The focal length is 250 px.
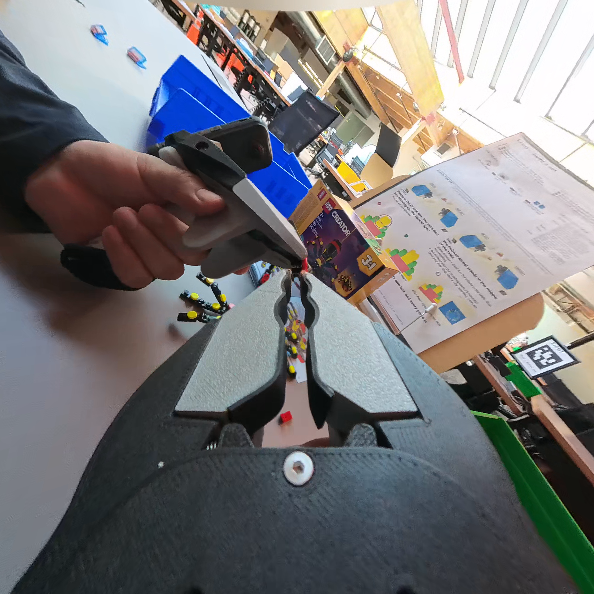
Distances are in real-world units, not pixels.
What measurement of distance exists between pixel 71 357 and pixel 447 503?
0.207 m

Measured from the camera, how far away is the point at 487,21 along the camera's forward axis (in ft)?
14.674

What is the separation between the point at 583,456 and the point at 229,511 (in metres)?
1.946

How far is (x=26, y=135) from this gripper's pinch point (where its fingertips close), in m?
0.199

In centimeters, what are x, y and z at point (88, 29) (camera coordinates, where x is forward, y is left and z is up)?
(49.1, 41.2, 52.7)

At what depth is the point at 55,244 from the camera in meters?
0.199

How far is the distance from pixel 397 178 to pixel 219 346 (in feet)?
1.721

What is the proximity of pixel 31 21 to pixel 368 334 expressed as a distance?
2.148 feet

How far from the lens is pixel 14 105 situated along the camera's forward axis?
0.164m

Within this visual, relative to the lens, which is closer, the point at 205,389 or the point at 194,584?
the point at 194,584

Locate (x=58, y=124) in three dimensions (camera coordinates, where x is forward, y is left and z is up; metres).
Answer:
(0.173, 0.166, 0.120)

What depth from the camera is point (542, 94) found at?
4630mm

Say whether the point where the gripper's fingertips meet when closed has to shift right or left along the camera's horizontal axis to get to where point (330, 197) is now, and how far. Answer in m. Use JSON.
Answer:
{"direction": "right", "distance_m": 0.054}

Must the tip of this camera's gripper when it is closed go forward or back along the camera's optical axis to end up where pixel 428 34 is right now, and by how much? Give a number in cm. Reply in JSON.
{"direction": "forward", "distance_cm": 480.0}

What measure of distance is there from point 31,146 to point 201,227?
0.128 m

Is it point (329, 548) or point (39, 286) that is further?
point (39, 286)

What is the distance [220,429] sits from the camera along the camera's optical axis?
6.2 cm

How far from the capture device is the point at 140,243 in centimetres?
16.9

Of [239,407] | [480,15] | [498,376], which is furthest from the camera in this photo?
[480,15]

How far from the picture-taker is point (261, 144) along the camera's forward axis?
0.243 meters

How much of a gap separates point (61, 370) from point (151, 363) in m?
0.051

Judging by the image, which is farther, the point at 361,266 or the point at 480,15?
the point at 480,15

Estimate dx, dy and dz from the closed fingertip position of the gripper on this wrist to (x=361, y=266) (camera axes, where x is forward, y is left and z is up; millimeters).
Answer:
(196, -90, 28)

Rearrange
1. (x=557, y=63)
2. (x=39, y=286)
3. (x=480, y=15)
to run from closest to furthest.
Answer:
(x=39, y=286)
(x=557, y=63)
(x=480, y=15)

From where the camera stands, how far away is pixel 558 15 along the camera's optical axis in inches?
147.40

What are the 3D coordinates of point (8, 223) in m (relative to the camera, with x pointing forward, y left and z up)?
(0.184, 0.213, 0.054)

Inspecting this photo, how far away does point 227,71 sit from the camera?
4.405m
